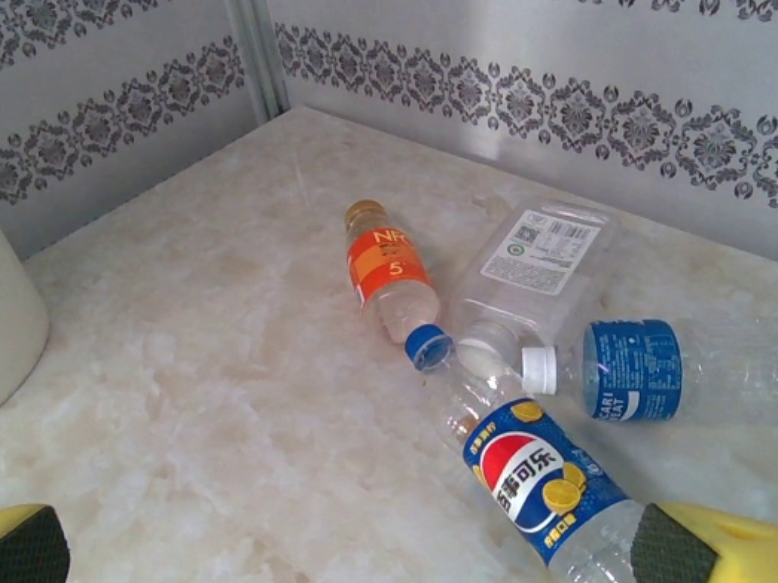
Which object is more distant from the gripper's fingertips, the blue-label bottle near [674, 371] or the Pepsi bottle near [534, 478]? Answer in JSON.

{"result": "blue-label bottle"}

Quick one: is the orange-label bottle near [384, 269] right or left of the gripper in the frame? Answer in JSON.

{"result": "right"}

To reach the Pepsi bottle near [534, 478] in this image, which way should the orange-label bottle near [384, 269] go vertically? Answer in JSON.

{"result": "down"}

